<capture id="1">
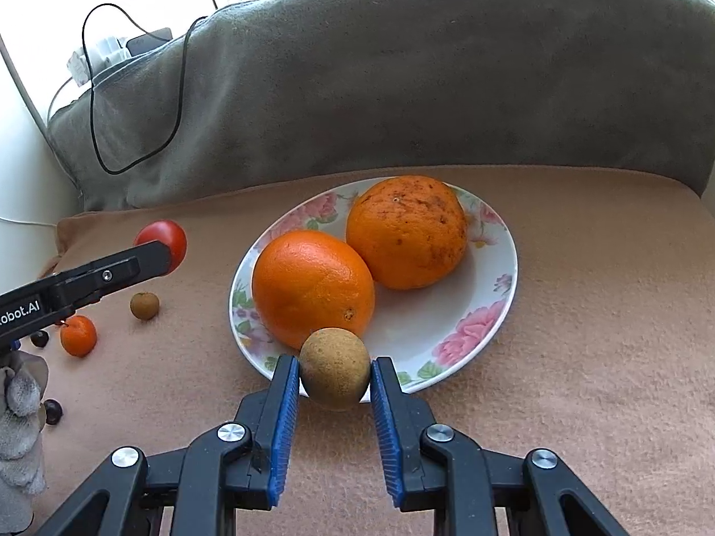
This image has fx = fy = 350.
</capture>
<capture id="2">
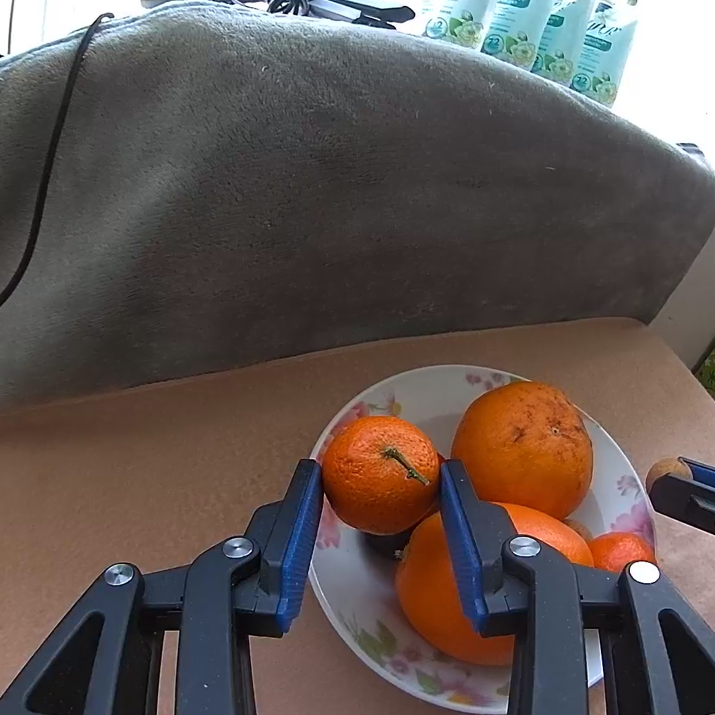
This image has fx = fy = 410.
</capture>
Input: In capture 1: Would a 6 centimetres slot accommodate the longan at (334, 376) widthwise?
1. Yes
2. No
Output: 1
